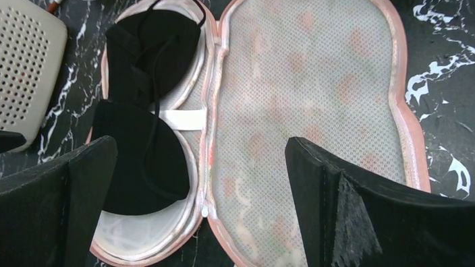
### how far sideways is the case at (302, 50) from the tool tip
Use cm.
right by 10.0

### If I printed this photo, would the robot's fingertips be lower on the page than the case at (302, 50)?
yes

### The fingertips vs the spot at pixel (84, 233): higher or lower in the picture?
higher

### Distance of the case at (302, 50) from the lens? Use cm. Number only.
30.1

